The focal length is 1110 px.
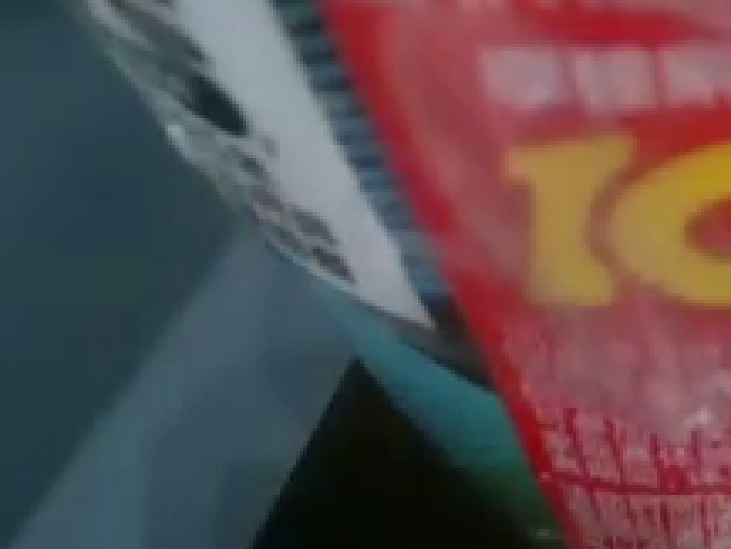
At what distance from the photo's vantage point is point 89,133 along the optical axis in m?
0.37

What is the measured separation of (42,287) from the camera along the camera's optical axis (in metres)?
0.35

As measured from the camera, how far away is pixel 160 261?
34.5 centimetres

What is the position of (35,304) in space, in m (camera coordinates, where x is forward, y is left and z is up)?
(0.346, 0.091, -0.008)

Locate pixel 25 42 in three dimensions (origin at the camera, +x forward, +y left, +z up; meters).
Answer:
(0.398, 0.109, 0.078)

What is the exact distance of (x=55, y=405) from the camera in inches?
12.89

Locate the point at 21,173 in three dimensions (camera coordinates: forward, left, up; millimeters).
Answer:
(370, 102, 32)

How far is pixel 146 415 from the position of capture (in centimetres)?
32.0

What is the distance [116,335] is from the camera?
335 millimetres

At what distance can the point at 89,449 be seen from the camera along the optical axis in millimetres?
319

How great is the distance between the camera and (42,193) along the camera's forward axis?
364 mm

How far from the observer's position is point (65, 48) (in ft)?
1.29
